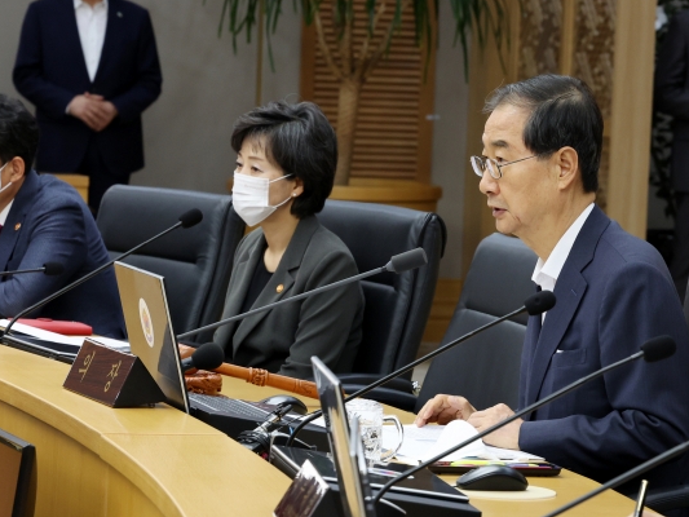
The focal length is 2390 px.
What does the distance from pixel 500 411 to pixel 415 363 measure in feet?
1.46

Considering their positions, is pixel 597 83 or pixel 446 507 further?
pixel 597 83

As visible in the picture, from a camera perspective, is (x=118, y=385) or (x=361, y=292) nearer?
(x=118, y=385)

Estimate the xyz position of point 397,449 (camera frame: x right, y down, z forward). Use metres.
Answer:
(0.07, 0.26, 3.25)

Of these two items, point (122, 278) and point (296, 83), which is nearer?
point (122, 278)

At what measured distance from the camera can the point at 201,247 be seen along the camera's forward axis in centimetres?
613

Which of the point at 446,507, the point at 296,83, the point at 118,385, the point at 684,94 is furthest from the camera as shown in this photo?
the point at 296,83

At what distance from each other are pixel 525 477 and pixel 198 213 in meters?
1.95

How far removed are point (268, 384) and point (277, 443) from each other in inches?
47.9

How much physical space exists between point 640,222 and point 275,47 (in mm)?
3236

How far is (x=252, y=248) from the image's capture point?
18.6 ft

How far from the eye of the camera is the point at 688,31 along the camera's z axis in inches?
358

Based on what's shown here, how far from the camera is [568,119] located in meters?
3.76

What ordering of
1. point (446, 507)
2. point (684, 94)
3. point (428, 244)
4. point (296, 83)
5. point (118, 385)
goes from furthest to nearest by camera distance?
point (296, 83) > point (684, 94) > point (428, 244) > point (118, 385) > point (446, 507)

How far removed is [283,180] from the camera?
5456 millimetres

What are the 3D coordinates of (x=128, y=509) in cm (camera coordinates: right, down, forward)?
(-26, 30, 287)

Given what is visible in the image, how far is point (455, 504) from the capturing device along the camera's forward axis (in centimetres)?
255

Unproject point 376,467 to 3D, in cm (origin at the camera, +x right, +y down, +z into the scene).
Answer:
(4, 25, 288)

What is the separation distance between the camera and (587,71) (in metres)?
9.33

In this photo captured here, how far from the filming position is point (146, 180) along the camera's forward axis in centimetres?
1197

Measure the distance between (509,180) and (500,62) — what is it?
6477 millimetres

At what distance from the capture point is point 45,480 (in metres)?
3.37

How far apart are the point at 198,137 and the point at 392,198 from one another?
2.24 metres
